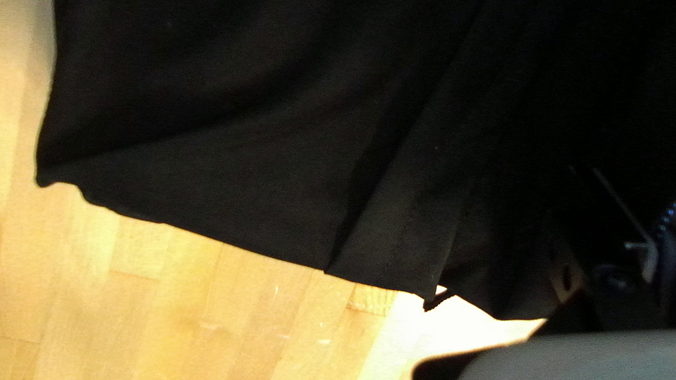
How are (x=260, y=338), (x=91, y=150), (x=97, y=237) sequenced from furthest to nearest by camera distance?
(x=260, y=338) → (x=97, y=237) → (x=91, y=150)

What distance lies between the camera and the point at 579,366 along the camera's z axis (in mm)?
76

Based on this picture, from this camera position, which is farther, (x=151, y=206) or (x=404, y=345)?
(x=404, y=345)

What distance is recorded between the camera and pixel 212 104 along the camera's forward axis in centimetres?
22.8

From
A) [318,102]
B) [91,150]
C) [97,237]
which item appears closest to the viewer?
[318,102]

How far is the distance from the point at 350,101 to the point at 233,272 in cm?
17.3

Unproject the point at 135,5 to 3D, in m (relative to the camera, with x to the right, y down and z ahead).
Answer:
(-0.075, -0.069, 0.217)

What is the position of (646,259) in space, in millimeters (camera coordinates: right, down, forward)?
(63, 14, 117)

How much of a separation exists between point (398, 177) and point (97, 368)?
261mm

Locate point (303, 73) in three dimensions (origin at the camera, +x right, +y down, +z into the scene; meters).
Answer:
(-0.013, -0.044, 0.217)

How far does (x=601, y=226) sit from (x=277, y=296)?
26.3 cm

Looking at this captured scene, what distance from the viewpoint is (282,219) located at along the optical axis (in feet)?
0.820

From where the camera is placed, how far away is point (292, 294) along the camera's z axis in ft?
1.203

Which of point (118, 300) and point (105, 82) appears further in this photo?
point (118, 300)

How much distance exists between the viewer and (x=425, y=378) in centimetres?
10.3

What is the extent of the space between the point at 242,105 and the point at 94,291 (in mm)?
189

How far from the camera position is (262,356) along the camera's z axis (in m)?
0.387

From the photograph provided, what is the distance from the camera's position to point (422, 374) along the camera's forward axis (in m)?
0.104

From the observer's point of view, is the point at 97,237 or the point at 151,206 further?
the point at 97,237

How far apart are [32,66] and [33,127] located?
1.28 inches

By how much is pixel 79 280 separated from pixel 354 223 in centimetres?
19.5

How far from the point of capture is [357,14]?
0.204 meters

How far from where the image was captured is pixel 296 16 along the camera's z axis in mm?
208
